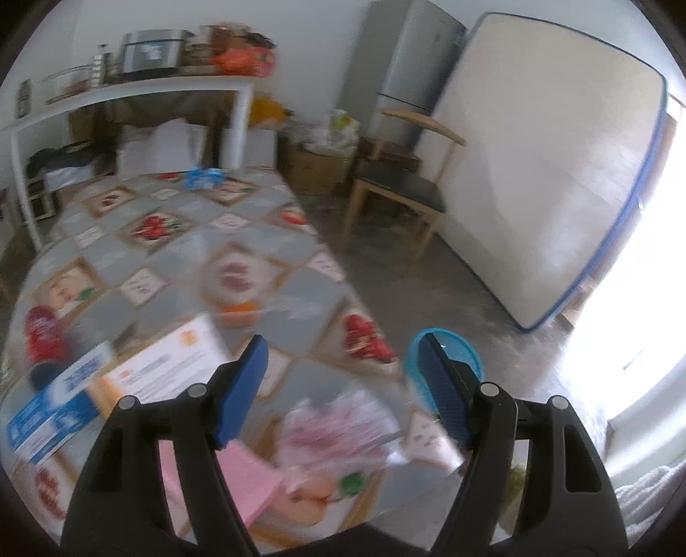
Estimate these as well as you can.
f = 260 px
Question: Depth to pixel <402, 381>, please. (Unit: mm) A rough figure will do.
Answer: 297mm.

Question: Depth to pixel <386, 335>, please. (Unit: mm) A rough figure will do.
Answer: 973mm.

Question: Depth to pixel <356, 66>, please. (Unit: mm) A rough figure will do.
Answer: 1668mm.

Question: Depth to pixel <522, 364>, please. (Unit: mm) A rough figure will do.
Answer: 1019mm.

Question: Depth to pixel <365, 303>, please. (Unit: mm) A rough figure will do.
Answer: 1073mm.

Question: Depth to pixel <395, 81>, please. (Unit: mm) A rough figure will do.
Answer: 1467mm.

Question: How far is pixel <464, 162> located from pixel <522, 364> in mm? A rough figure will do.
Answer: 1247mm.

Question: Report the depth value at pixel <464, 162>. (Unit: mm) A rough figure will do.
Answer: 1465mm.

